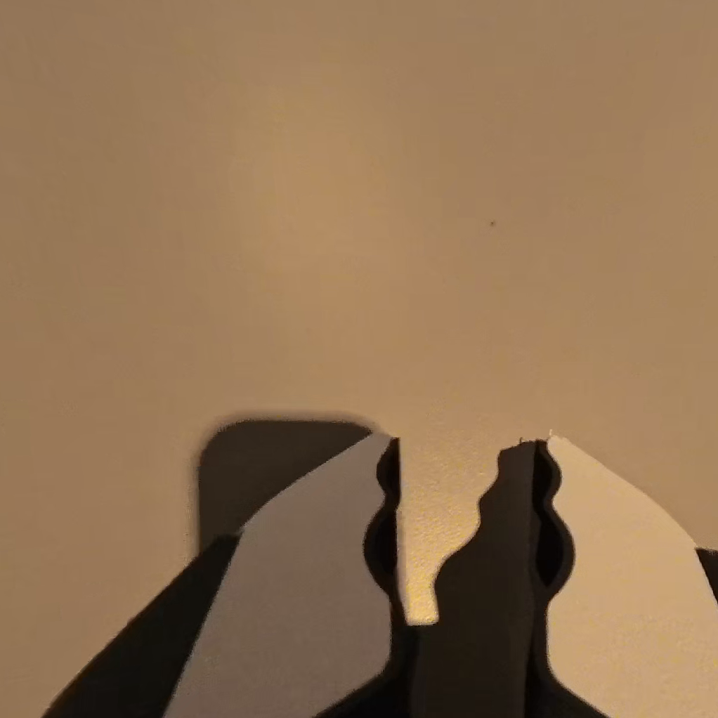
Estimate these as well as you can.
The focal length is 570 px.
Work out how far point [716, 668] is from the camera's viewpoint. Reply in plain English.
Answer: From where the picture was taken, point [716, 668] is about 60 millimeters away.
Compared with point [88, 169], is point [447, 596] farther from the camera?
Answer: No.
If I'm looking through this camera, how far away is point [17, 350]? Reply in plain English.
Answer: Point [17, 350] lies at roughly 163 millimeters from the camera.
